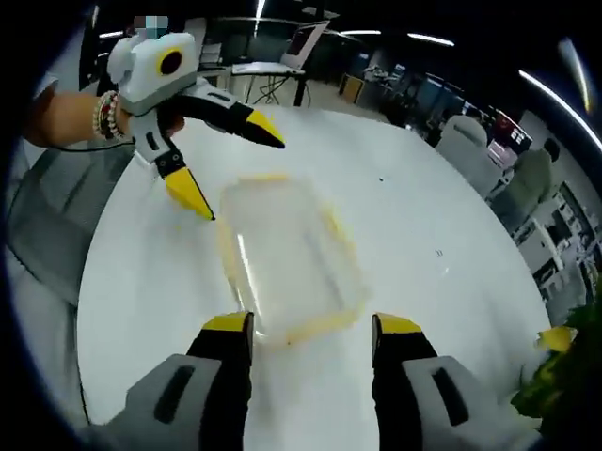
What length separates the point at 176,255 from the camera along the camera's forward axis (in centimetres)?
21.5

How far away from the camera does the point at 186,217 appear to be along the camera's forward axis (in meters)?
0.255

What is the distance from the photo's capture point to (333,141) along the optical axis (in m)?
0.518

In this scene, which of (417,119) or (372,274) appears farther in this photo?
(417,119)

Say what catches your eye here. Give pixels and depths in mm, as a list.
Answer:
- container (288, 259): 250 mm

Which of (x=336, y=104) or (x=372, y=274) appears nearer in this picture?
(x=372, y=274)

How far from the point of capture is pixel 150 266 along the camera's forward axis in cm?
19.3

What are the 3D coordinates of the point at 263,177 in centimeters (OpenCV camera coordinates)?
(-8.0, -9.3, 34.6)

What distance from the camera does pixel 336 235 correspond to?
0.960 ft

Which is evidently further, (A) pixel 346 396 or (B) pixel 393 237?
(B) pixel 393 237

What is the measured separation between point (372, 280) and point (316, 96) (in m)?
4.956

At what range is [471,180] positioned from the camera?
869 mm

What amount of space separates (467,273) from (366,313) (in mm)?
266

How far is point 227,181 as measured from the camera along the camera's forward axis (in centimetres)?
32.0

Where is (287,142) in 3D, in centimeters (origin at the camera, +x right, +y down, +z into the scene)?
(-5.1, -21.2, 45.7)

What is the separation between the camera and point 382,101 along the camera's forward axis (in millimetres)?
4392

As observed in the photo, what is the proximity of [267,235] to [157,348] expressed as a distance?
8.08 inches

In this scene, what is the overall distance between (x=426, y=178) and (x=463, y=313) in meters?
0.431
